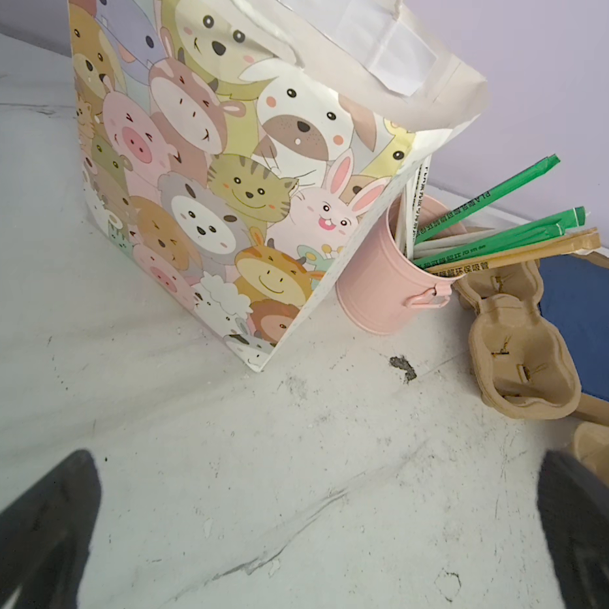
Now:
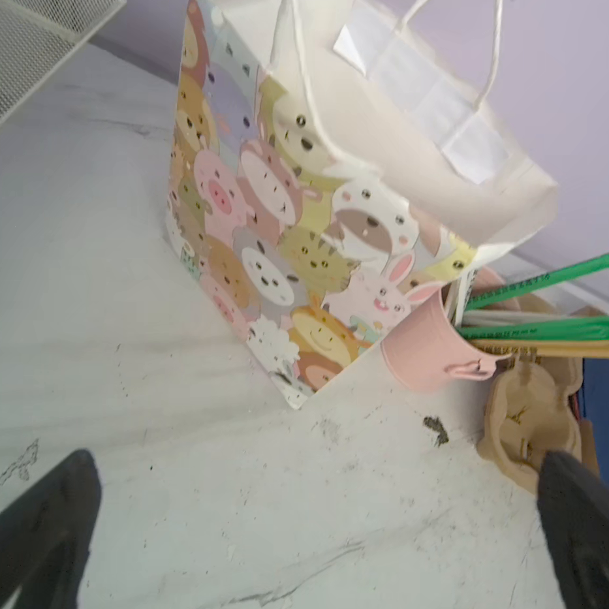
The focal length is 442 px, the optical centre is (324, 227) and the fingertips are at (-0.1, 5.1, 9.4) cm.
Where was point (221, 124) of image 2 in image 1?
[123, 54]
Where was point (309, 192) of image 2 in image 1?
[230, 107]
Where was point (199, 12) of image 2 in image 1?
out of view
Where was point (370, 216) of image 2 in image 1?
[299, 120]
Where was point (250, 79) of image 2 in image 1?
out of view
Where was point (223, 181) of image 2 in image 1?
[137, 124]
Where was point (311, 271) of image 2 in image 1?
[248, 203]
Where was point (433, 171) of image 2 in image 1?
[362, 89]
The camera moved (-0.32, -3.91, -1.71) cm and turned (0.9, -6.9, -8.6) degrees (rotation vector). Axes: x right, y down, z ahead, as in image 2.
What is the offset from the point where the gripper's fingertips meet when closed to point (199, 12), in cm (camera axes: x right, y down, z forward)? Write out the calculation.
Match in image 1: out of view, so can't triangulate
Estimated depth ≈ 24.7 cm
Right of the camera ≈ -7.0 cm
Down from the camera ≈ -11.2 cm
Offset = (right, down, depth) - fingertips = (-7.0, -11.2, 24.7) - (-0.1, 5.1, 9.4) = (-6.9, -16.3, 15.3) cm
Between the fingers? no
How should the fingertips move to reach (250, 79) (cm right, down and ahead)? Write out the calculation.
Match in image 1: out of view, so can't triangulate
Estimated depth ≈ 23.6 cm
Right of the camera ≈ -3.9 cm
Down from the camera ≈ -7.4 cm
Offset = (right, down, depth) - fingertips = (-3.9, -7.4, 23.6) - (-0.1, 5.1, 9.4) = (-3.8, -12.5, 14.2) cm
Between the fingers? no
